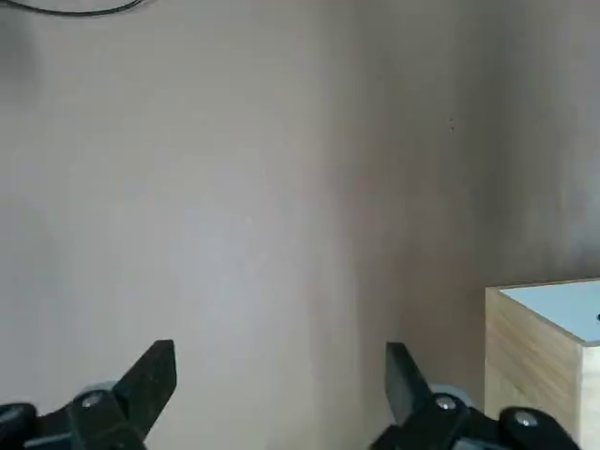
The spot at pixel (381, 59) appears at a camera distance of 540 millimeters.
The camera's distance to the spot at pixel (446, 310) comes out to 606 millimeters.
From the viewpoint of this photo, the spot at pixel (177, 367) is 617 millimeters away.
